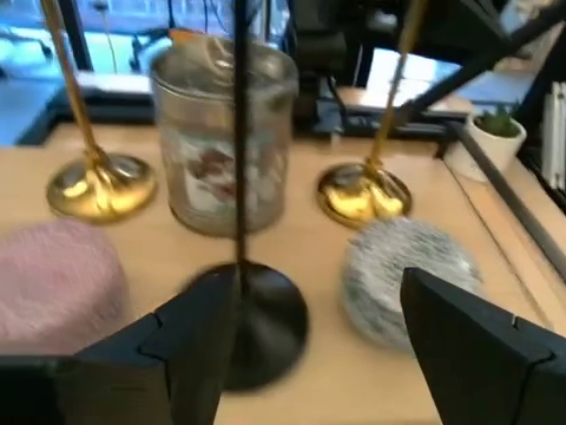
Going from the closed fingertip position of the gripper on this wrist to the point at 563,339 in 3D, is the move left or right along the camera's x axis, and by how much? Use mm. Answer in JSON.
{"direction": "right", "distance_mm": 38}

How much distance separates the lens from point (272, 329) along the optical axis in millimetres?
179

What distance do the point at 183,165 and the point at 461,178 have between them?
218 millimetres

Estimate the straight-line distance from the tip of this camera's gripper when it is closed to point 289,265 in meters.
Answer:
0.112

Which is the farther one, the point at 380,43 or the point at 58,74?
the point at 58,74

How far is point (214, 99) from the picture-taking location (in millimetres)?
173

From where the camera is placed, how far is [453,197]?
281 mm

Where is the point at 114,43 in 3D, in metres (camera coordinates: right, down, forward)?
(-1.267, -1.276, 2.874)

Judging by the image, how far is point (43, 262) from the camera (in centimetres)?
15.7

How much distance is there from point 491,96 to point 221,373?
3.108m

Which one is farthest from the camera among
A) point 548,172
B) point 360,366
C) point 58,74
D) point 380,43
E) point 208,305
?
point 58,74

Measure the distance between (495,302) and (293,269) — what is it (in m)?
0.116

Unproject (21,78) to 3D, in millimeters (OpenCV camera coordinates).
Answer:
(-1711, -877, 2489)

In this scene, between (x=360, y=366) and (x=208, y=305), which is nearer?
(x=208, y=305)

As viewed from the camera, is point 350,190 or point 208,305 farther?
point 350,190

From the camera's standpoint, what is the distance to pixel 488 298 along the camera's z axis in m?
0.215

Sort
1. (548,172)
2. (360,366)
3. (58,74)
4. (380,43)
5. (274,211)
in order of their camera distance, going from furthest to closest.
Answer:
1. (58,74)
2. (380,43)
3. (548,172)
4. (274,211)
5. (360,366)

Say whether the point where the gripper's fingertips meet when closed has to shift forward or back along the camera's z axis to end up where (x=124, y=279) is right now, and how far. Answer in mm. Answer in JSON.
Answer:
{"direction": "forward", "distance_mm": 61}

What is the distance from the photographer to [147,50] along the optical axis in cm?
283.9

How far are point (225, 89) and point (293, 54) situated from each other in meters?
0.368

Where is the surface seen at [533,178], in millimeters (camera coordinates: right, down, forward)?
(383, -51, 577)

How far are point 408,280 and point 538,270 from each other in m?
0.183

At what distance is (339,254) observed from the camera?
0.757 ft

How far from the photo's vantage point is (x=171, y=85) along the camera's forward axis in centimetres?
17.8

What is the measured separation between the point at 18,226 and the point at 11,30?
3252 mm

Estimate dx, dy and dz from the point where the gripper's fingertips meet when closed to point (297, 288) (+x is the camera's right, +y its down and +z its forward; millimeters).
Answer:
(-3, 21, 96)

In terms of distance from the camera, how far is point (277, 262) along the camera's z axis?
0.221 m
